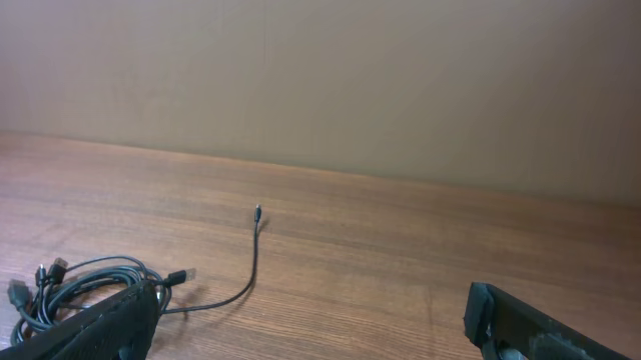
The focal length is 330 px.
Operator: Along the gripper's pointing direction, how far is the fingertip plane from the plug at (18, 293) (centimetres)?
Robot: about 15.6 cm
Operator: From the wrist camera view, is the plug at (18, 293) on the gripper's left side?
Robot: yes
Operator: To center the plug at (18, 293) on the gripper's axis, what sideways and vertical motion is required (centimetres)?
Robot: 28.1 cm left, 15.2 cm down
